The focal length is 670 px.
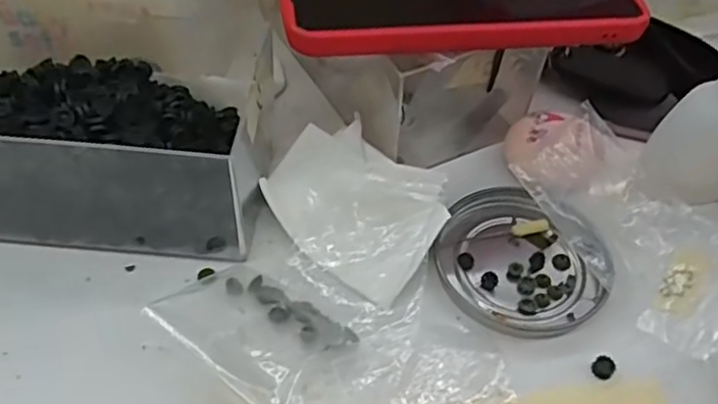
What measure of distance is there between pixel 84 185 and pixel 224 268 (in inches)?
2.80

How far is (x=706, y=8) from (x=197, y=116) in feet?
1.173

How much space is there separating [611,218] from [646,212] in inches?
0.77

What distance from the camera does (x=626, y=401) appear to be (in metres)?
0.272

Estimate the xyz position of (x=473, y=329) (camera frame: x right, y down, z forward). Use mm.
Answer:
(50, 55, 292)

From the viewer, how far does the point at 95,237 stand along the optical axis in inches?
12.35

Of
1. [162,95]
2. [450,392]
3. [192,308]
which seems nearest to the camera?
[450,392]

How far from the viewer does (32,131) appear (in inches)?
11.58

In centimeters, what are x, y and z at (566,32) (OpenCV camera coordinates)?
(9.4, -7.7, 30.4)

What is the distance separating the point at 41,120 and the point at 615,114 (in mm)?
301

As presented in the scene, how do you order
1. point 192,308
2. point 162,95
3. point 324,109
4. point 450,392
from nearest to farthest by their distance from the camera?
point 450,392 → point 192,308 → point 162,95 → point 324,109

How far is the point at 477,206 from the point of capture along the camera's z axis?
33.2 centimetres

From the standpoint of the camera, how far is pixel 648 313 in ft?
0.977

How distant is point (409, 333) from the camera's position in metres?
0.284

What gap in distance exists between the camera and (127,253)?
0.312 meters

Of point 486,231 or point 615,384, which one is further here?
point 486,231

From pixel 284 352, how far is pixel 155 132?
0.382ft

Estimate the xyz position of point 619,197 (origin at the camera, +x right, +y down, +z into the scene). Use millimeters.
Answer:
(127, -2, 327)

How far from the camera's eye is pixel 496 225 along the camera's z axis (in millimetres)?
330

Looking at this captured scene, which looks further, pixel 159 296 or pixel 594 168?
pixel 594 168

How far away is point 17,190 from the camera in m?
0.294

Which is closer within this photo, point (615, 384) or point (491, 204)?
point (615, 384)

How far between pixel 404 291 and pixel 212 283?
0.085m
